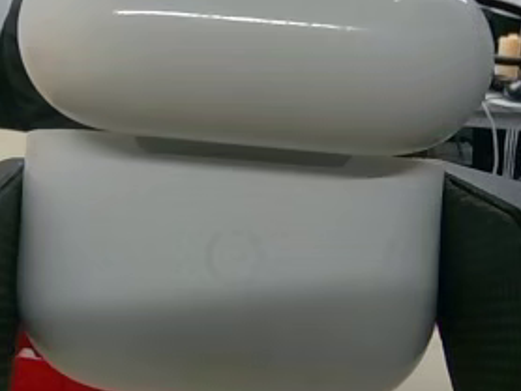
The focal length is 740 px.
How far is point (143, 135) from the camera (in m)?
0.086
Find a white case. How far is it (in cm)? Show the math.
Position in the image: (227, 266)
Edges: (19, 256), (438, 291)
Size in the image = √((438 − 19)² + (291 − 256)²) = 420 px
Real size ≈ 4.9 cm
Depth = focal length × real size ÷ size in the image = 740 × 4.9 ÷ 420 = 8.6 cm
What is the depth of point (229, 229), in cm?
8.2
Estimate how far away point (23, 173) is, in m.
0.093
